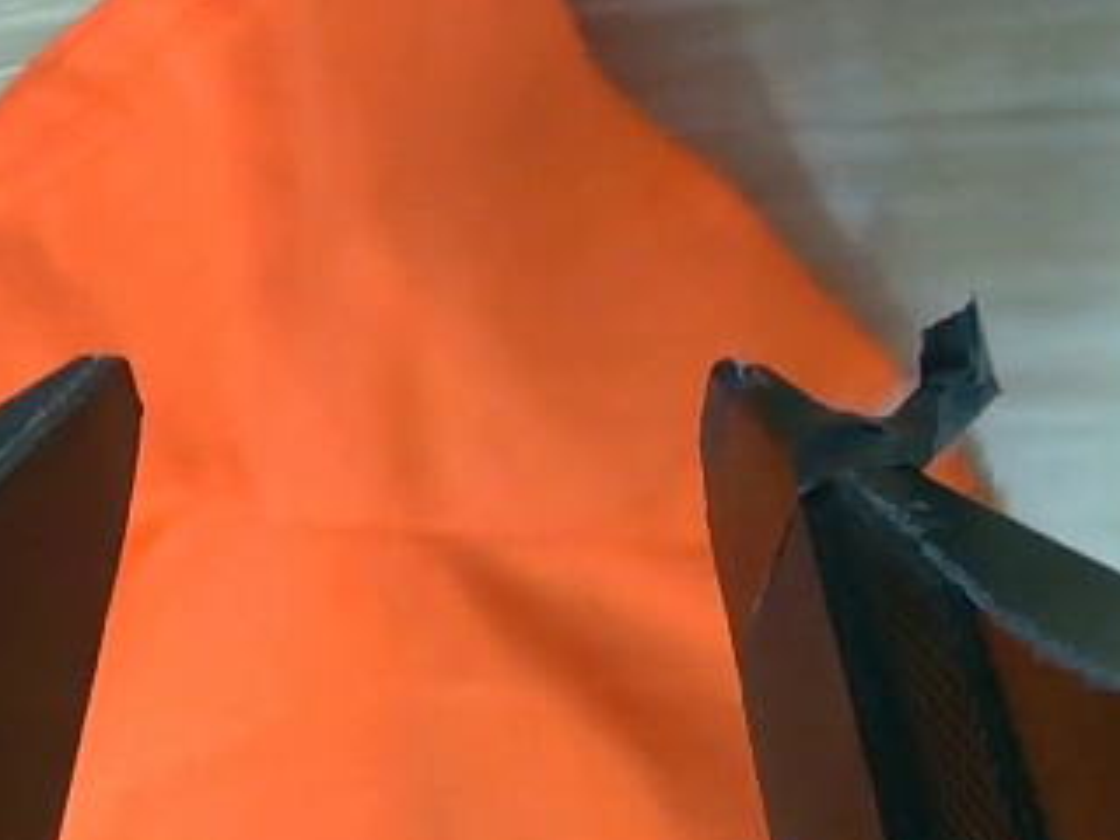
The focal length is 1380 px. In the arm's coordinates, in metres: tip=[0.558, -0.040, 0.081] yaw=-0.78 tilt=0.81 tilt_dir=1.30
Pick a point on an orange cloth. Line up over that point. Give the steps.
Orange cloth: at (414, 799)
Going straight down, the gripper lands at: (598, 279)
Gap right in the image ≈ -0.034 m
Gap up in the image ≈ -0.100 m
Image right, in the arm's axes = (cos(yaw), sin(yaw)) = (cos(-0.78), sin(-0.78)) = (0.711, -0.703)
Image up, in the arm's axes = (-sin(yaw), cos(yaw)) = (0.703, 0.711)
Move = gap right · image right + gap up · image up = -0.034 · (0.711, -0.703) + (-0.100) · (0.703, 0.711) = (-0.094, -0.047) m
Goal = tip + move = (0.558, -0.040) + (-0.094, -0.047) = (0.464, -0.087) m
Distance to move = √((-0.094)² + (-0.047)²) = 0.105 m
Lined up before moving (within 0.02 m)? 0.105 ≥ 0.02, so no
